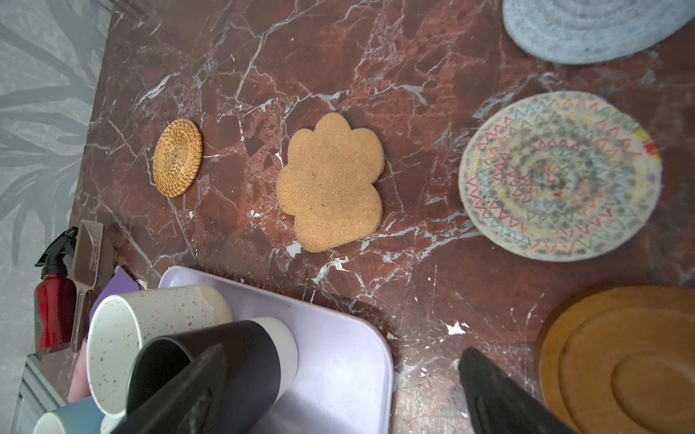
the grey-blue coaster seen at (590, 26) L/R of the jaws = right
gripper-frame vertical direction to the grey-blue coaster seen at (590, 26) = up
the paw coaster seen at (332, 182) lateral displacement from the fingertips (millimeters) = 3 to the left
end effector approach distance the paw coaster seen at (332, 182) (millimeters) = 162
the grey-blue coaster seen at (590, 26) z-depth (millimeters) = 163
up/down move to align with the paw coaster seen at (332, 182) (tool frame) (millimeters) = 10 up
